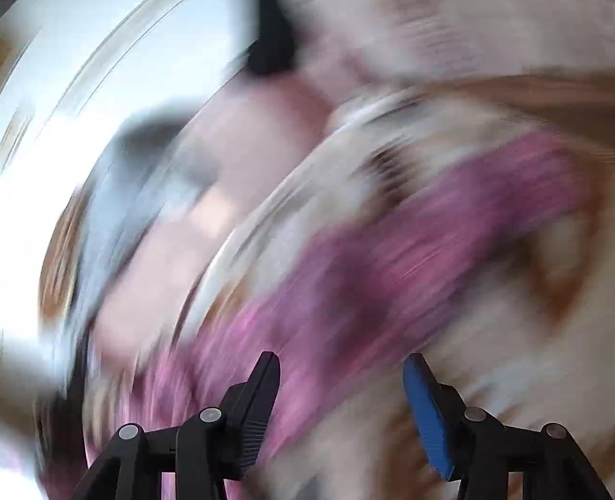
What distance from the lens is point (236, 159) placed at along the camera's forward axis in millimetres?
478

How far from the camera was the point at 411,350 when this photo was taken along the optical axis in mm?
148

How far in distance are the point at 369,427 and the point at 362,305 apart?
0.071 meters

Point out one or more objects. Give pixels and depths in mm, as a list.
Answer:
- blanket (569,361): 85 mm
- purple shirt (403,252): 176 mm

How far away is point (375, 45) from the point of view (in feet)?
1.153

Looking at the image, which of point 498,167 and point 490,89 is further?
point 490,89

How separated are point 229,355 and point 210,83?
0.618 meters

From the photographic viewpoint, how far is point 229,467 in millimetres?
60

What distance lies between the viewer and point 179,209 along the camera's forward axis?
482mm

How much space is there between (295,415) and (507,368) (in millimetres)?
126

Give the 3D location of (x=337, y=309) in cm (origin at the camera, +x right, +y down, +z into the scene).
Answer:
(1.8, 3.6, 17.4)

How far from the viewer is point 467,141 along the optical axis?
0.218 metres

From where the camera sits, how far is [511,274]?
0.133 meters

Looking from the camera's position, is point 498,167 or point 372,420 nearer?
point 372,420

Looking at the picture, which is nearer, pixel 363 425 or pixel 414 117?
pixel 363 425

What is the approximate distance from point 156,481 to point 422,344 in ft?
0.466

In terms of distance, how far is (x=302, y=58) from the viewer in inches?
17.64

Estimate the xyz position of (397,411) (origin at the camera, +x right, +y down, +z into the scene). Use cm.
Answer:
(4.5, 8.2, 12.9)
